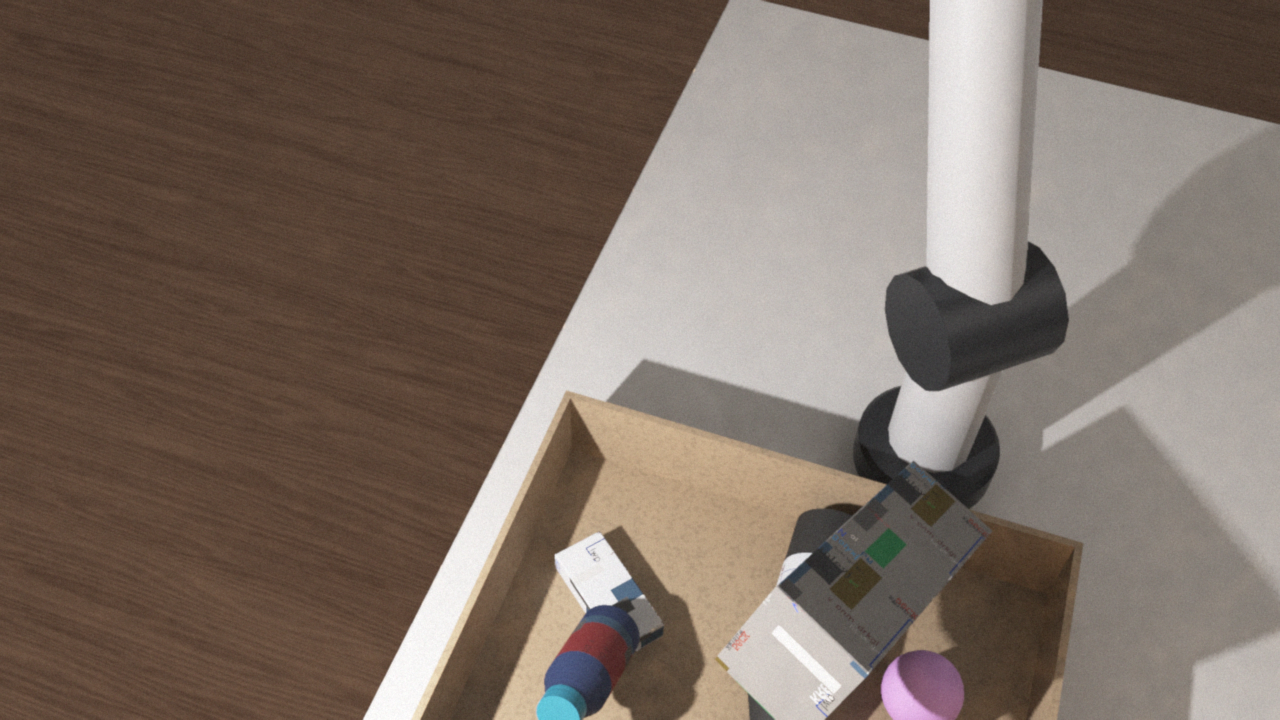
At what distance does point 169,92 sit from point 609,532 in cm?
192.9

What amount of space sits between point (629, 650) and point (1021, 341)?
344 mm

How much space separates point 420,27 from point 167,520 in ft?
4.015

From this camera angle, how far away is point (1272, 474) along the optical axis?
106.9 centimetres

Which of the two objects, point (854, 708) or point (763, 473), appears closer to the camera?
point (854, 708)

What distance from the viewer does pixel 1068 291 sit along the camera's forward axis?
3.888ft

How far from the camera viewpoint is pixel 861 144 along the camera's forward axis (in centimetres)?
129.7

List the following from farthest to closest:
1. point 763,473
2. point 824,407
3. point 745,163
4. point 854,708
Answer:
point 745,163 → point 824,407 → point 763,473 → point 854,708

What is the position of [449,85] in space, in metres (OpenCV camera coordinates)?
(-0.384, -0.553, 2.614)

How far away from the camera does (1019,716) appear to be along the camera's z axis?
36.71 inches

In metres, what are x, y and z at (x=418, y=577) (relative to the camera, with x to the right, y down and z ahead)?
(-0.331, 0.325, 1.941)

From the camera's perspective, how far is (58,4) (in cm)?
273.8

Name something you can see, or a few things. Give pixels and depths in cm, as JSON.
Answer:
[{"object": "ball", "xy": [922, 687], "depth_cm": 88.6}]

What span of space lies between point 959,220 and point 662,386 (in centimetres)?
34.2

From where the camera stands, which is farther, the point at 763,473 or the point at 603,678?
the point at 763,473

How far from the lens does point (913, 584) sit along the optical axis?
814mm

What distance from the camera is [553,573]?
3.257 ft

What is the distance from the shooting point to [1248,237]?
1232 mm
